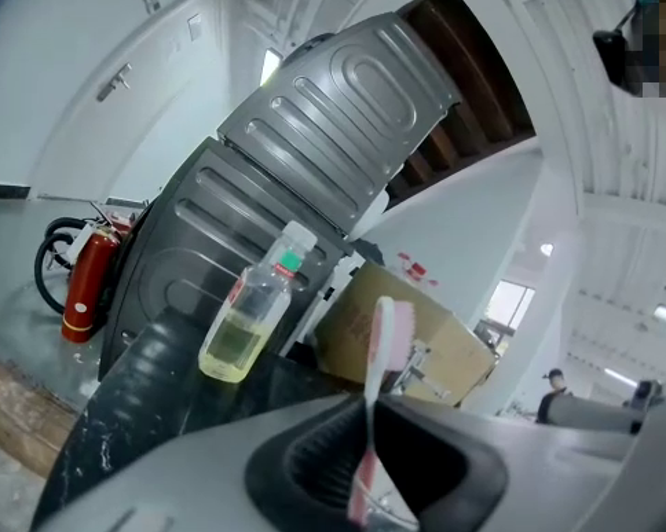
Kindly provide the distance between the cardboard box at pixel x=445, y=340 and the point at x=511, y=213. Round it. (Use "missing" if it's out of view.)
115 cm

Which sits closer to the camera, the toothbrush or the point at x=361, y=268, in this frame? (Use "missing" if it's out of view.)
the toothbrush

